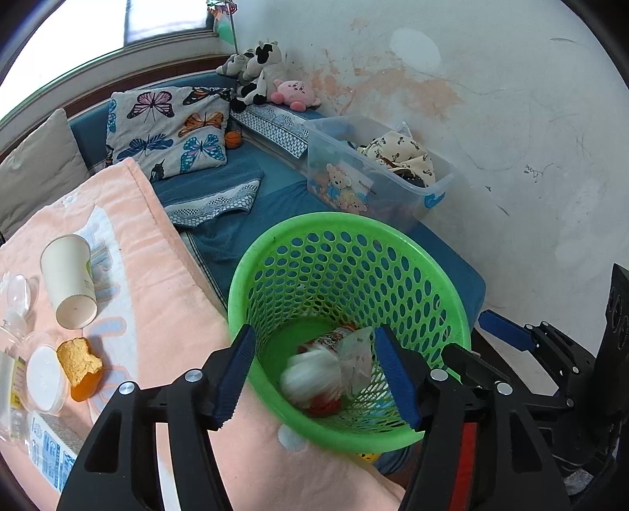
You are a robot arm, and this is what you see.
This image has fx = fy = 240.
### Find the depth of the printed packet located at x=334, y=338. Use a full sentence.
Looking through the camera, the printed packet located at x=334, y=338 is about 0.359 meters away.

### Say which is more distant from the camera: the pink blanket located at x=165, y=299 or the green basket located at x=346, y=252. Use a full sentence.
Looking at the pink blanket located at x=165, y=299 and the green basket located at x=346, y=252, the one further back is the green basket.

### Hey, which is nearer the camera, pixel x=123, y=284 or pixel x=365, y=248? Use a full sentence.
Of the two, pixel x=123, y=284 and pixel x=365, y=248, the one nearest the camera is pixel x=123, y=284.

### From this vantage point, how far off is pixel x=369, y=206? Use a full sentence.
Pixel x=369, y=206 has a depth from the camera of 0.647 meters.

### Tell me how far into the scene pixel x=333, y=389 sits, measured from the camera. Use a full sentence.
Looking through the camera, pixel x=333, y=389 is about 0.301 meters away.

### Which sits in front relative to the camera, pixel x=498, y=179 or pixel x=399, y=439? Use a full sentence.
When pixel x=498, y=179 and pixel x=399, y=439 are compared by distance to the camera, the closer is pixel x=399, y=439.

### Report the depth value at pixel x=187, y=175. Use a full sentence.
Pixel x=187, y=175 appears at a camera distance of 0.809 meters.

